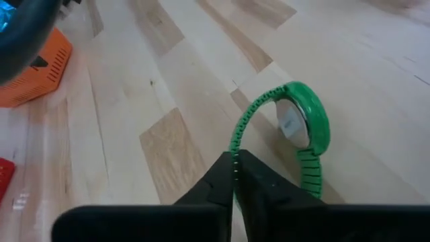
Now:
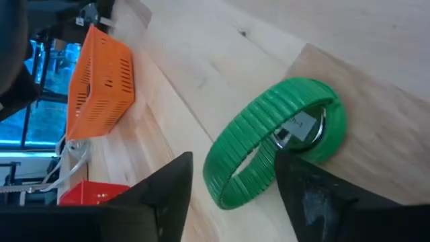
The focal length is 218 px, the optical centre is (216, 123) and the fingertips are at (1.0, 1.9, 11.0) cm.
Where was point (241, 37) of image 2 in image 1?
[149, 84]
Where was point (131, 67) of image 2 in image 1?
[65, 61]
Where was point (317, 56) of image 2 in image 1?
[178, 120]
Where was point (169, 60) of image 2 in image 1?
[99, 74]
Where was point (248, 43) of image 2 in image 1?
[150, 89]
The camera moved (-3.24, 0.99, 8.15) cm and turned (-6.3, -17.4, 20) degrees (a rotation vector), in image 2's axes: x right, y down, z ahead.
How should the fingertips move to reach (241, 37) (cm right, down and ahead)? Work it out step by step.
Same point in image 1: (149, 84)
Lens distortion: small
Corrected for the turn = (149, 84) rotated by (6.3, 17.4, -20) degrees = (202, 75)
Shift in x = 202 − 241 = -39 px
Pixels from centre = 202 − 216 = -14 px
Depth = (focal length × move right − pixels from centre × move ahead) ÷ shift = (218 × (-3.24) − (-14) × 8.15) ÷ (-39) = (-706.32 − (-114.1)) ÷ (-39) = -592.22 ÷ (-39) = 15.2 cm
Right of the camera = (x − centre x) × depth ÷ focal length = (241 − 216) × 15.2 ÷ 218 = 1.7 cm
Down from the camera = (y − centre y) × depth ÷ focal length = (37 − 123) × 15.2 ÷ 218 = -6.0 cm
Offset = (right, down, depth) − fingertips = (1.7, -6.0, 15.2) − (1.0, 1.9, 11.0) = (0.7, -7.9, 4.2) cm
Would closing now pinch that exact spot? no
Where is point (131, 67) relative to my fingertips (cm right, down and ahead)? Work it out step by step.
Same point in image 1: (65, 61)
Lens distortion: small
Corrected for the turn = (65, 61) rotated by (6.3, 17.4, -20) degrees = (131, 85)
Shift in y = 85 − 67 = 18 px
Pixels from centre = 85 − 123 = -38 px
Depth = (focal length × move down − pixels from centre × move ahead) ÷ shift = (218 × 0.99 − (-38) × 8.15) ÷ 18 = (215.82 − (-309.7)) ÷ 18 = 525.52 ÷ 18 = 29.2 cm
Right of the camera = (x − centre x) × depth ÷ focal length = (131 − 216) × 29.2 ÷ 218 = -11.4 cm
Down from the camera = (y − centre y) × depth ÷ focal length = (67 − 123) × 29.2 ÷ 218 = -7.5 cm
Offset = (right, down, depth) − fingertips = (-11.4, -7.5, 29.2) − (1.0, 1.9, 11.0) = (-12.4, -9.4, 18.2) cm
Would closing now pinch that exact spot? no
